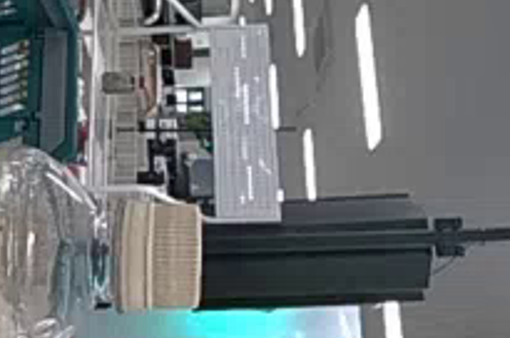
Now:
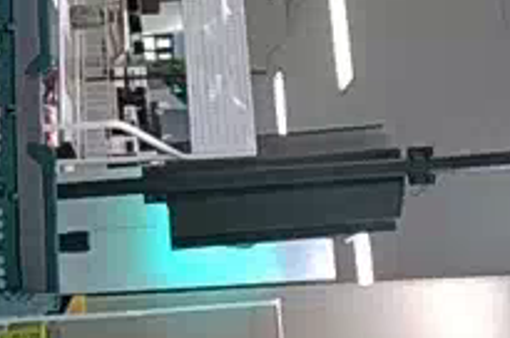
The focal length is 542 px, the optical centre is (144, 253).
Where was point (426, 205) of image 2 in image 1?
[456, 275]
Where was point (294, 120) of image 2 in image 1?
[323, 181]
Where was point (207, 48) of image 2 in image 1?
[234, 112]
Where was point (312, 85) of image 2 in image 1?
[341, 144]
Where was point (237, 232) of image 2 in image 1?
[260, 297]
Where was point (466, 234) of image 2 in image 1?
[499, 303]
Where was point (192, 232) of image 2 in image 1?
[215, 295]
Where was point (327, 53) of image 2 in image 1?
[356, 111]
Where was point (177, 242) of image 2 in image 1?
[199, 304]
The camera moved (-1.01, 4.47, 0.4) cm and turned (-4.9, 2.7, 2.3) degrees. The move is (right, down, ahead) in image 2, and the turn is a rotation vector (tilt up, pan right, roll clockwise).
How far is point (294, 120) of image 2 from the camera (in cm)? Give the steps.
Match in image 1: (323, 181)
Lens distortion: small
Corrected for the turn = (323, 181) rotated by (4.9, -2.7, -2.3) degrees = (294, 128)
Shift in y = 128 − 120 = 8 px, too small to triangulate
Depth ≈ 591.5 cm
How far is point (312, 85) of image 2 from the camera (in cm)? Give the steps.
Match in image 1: (341, 144)
Lens distortion: small
Corrected for the turn = (341, 144) rotated by (4.9, -2.7, -2.3) degrees = (311, 90)
Shift in y = 90 − 85 = 5 px, too small to triangulate
Depth ≈ 529.1 cm
